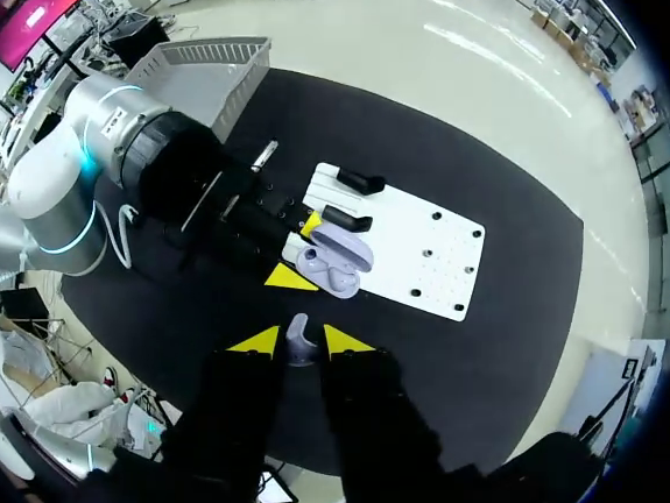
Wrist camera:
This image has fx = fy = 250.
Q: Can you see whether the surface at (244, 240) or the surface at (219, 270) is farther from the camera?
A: the surface at (219, 270)
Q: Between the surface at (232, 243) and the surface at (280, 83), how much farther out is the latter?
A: ~8.6 inches
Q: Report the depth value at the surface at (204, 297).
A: ~13.0 inches
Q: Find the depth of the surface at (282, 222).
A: ~7.2 inches
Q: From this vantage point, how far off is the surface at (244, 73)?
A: ~11.8 inches
